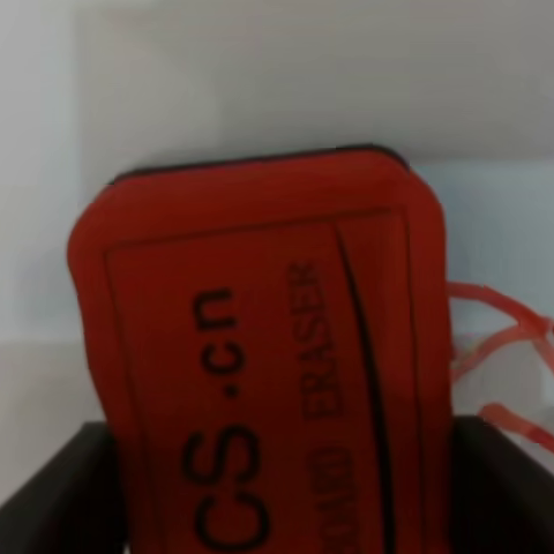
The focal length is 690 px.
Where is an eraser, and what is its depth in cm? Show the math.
Location: (262, 347)
Edges: (89, 365), (451, 348)
Size in pixels = sqrt((451 - 89)**2 + (365 - 348)**2) = 362 px
True size ~ 5.6 cm
Depth = focal length * true size / size in pixels = 690 * 5.6 / 362 = 10.7 cm
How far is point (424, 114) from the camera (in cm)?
12.4
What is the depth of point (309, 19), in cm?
11.9
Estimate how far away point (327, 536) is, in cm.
11.3
